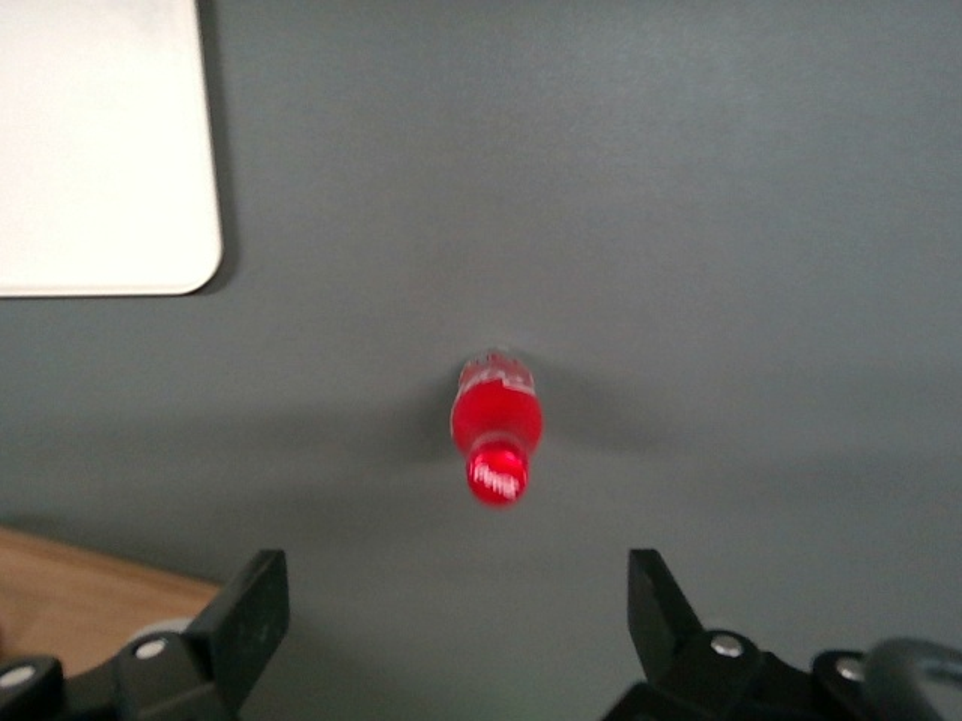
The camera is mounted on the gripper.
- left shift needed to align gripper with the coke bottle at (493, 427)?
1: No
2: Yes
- 1
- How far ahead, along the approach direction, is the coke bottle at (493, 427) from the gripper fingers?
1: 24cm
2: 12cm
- 2
